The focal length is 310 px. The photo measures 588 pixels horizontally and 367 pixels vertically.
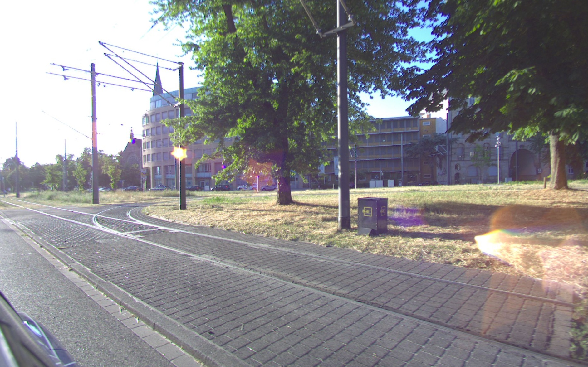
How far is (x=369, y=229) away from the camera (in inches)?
292

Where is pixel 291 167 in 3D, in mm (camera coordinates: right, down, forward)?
(-85, -552, 10908)

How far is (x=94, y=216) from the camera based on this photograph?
15.4m

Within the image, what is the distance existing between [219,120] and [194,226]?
4.04 metres

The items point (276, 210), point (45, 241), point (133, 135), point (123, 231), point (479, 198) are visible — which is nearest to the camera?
point (45, 241)

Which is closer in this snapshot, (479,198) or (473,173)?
(479,198)

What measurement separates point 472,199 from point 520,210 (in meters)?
3.53

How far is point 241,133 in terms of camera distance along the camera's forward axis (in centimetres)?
1444

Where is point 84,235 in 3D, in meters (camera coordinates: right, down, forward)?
(-6.26, 1.52, 9.25)

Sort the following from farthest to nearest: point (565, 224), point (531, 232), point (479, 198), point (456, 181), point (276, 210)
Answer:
point (456, 181) > point (479, 198) > point (276, 210) > point (565, 224) > point (531, 232)

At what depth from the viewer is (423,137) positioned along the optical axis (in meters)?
75.1

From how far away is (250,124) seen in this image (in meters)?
13.7

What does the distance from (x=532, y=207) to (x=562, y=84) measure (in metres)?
5.04

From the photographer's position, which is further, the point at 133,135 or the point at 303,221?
the point at 133,135

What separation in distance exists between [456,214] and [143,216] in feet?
43.4

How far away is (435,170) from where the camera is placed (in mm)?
74182

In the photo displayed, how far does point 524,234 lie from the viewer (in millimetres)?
6458

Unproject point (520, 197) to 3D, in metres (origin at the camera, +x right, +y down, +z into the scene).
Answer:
(9.52, 0.58, 13.19)

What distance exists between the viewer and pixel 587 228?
672 cm

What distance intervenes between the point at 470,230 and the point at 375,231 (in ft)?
6.97

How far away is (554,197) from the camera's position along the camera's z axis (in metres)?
12.4

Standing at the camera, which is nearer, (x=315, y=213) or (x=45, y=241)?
(x=45, y=241)

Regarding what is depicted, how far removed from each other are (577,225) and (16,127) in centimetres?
6381
